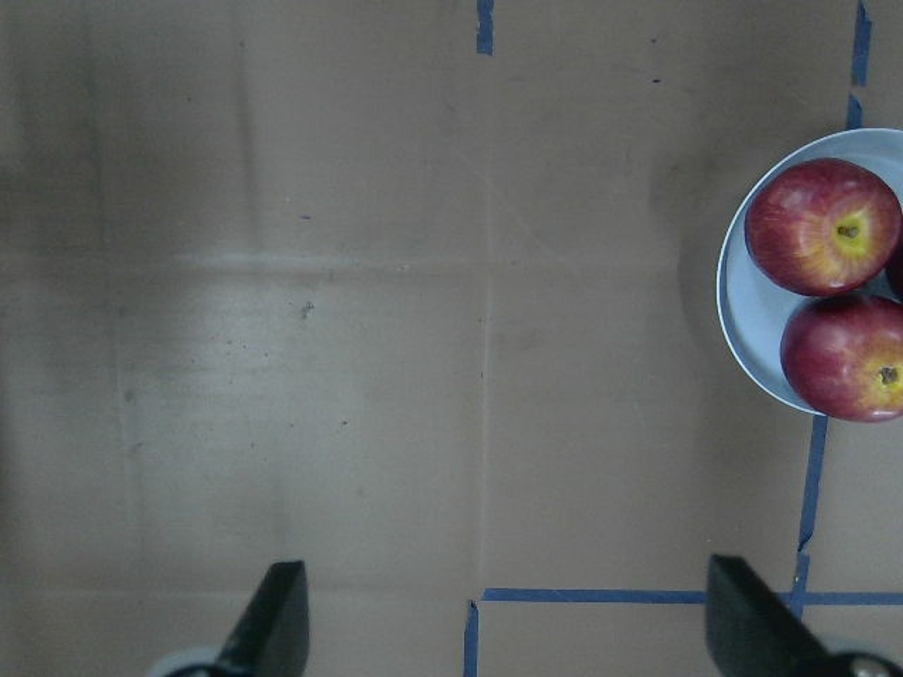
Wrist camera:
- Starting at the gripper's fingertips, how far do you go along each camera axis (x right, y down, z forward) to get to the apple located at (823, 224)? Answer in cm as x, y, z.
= (18.7, -12.0, 19.5)
